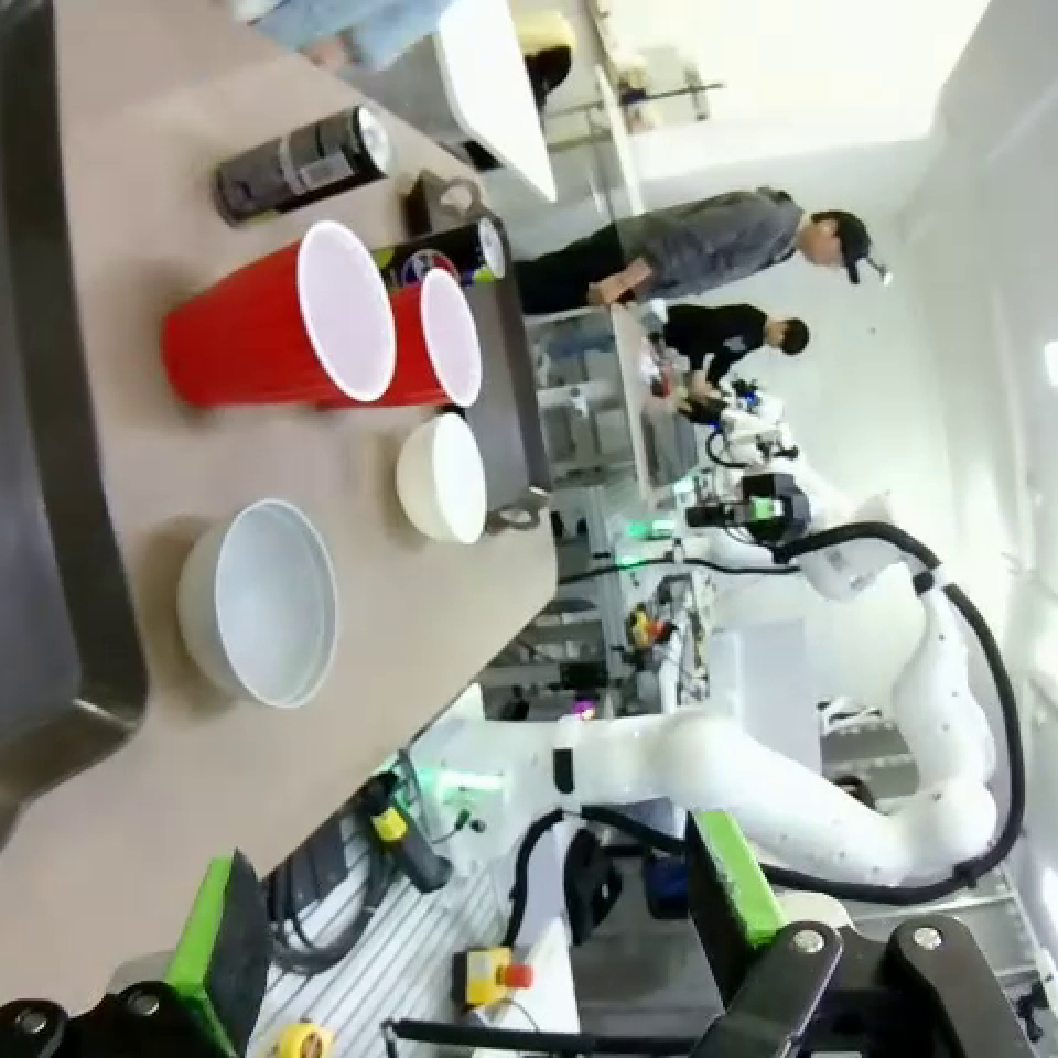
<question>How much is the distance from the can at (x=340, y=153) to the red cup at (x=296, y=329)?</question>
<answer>I'd say 13.8 centimeters.</answer>
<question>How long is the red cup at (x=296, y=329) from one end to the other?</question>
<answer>I make the red cup at (x=296, y=329) about 12.8 centimeters.</answer>
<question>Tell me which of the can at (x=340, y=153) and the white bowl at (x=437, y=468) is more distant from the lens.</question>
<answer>Probably the white bowl.</answer>
